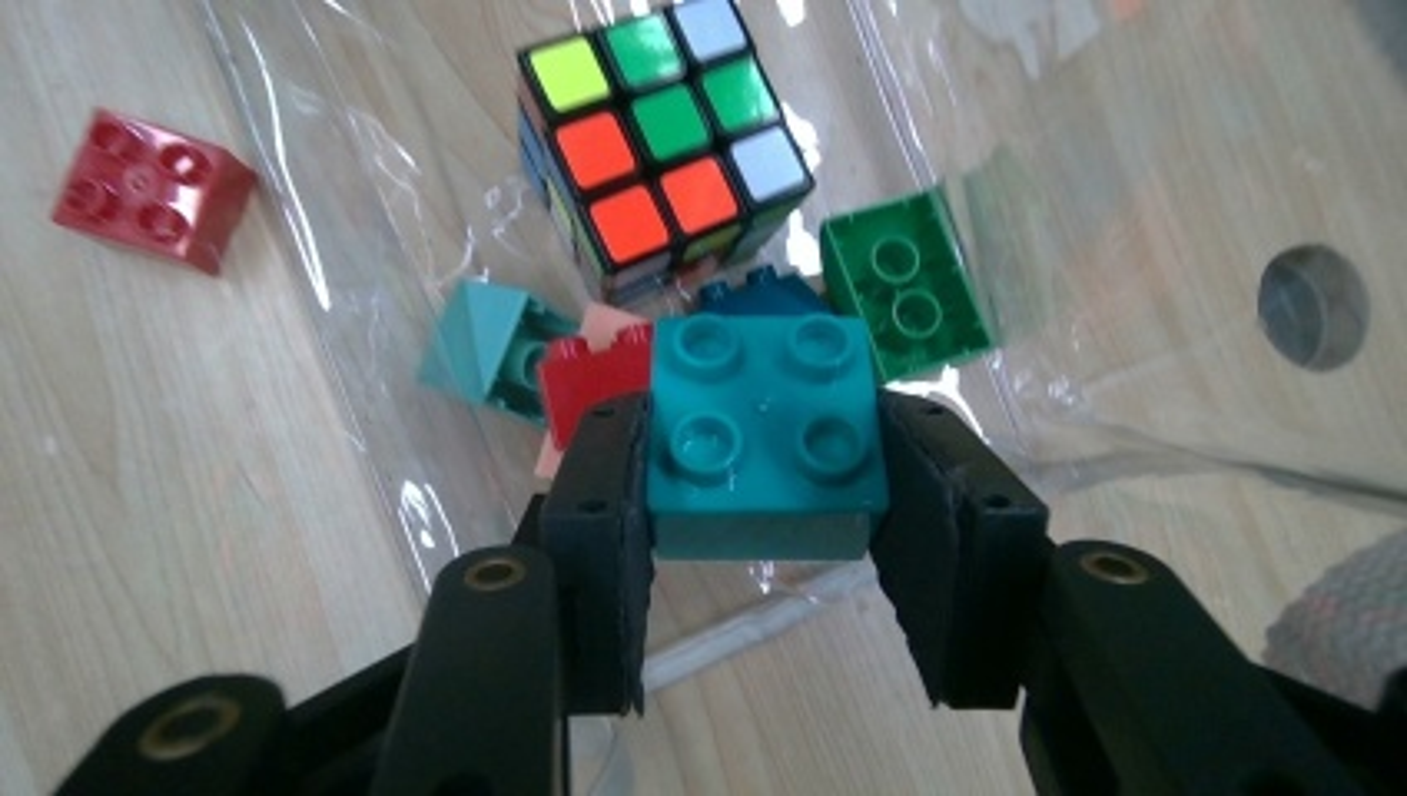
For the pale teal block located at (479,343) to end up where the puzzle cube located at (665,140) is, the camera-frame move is 0.05 m to the right, 0.05 m up and 0.02 m back.
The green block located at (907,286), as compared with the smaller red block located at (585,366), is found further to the right in the image.
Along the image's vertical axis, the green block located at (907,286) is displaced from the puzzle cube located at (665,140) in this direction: down.
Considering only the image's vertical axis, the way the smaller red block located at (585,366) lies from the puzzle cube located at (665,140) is down.
